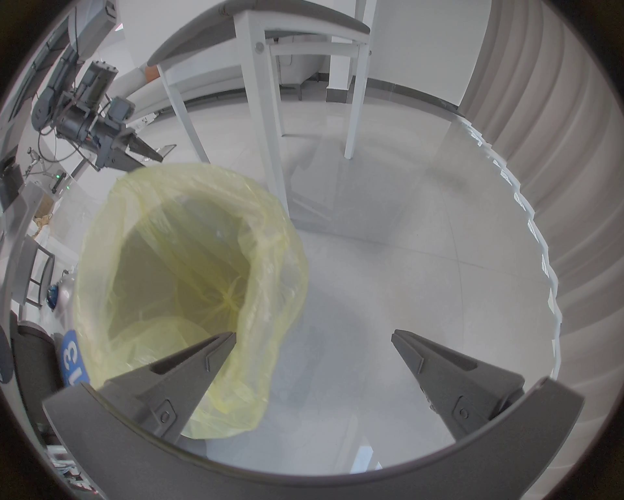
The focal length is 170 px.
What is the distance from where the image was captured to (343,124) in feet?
2.34

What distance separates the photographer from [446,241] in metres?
0.40

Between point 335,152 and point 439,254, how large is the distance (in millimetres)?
501

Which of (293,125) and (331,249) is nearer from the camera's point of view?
(331,249)

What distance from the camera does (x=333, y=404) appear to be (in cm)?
25.3

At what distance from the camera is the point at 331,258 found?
0.39m

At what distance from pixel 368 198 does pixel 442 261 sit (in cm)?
27.5

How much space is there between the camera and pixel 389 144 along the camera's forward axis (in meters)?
0.63

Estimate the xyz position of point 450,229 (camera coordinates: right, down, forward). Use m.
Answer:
(0.423, -0.066, 0.423)

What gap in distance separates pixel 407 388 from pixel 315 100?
1.46 m

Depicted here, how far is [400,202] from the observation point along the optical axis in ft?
1.53

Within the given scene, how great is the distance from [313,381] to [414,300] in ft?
0.90

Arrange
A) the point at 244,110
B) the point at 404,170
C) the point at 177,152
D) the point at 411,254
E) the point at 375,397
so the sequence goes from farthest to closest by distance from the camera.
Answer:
the point at 244,110 → the point at 177,152 → the point at 404,170 → the point at 411,254 → the point at 375,397

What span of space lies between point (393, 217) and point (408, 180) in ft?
0.67

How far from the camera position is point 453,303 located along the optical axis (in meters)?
0.33

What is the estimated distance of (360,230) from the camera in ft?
1.38

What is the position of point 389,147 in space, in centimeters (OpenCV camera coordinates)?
(33.2, -44.5, 61.6)

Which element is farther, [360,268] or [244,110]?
[244,110]

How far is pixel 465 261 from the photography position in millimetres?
373

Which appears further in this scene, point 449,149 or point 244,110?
point 244,110

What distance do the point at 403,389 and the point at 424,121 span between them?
141.3 centimetres

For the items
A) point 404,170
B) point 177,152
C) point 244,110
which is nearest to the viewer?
point 404,170

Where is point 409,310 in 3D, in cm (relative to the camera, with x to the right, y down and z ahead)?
(21.4, 13.1, 32.6)
